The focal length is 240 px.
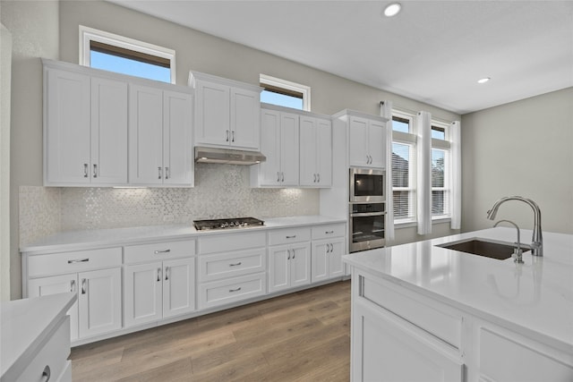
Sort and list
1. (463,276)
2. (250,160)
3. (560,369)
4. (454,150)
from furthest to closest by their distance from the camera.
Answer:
(454,150)
(250,160)
(463,276)
(560,369)

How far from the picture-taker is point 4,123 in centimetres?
157

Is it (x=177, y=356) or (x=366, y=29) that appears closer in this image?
(x=177, y=356)

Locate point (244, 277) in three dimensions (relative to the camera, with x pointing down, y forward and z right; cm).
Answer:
(99, 271, -47)

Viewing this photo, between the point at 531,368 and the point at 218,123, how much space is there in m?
2.88

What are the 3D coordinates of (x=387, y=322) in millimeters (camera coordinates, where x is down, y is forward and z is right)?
(666, 1202, 510)

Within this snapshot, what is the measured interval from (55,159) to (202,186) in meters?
1.37

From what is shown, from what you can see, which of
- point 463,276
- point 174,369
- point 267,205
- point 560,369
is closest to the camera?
point 560,369

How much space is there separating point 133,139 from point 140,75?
927mm

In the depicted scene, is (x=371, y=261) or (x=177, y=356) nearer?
(x=371, y=261)

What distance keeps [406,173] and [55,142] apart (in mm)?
5446

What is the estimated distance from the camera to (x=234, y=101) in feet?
9.30

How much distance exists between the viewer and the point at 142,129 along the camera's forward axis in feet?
7.98

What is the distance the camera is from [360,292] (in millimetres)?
1388

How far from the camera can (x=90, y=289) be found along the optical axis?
79.3 inches

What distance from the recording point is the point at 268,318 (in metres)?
2.51

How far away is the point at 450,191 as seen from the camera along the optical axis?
227 inches

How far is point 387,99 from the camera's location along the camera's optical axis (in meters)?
4.71

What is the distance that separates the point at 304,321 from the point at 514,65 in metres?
4.90

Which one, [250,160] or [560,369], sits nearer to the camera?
[560,369]

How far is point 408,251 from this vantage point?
1567 millimetres

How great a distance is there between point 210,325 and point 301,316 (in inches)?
37.0

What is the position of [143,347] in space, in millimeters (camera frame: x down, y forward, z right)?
(1358, 2059, -1238)
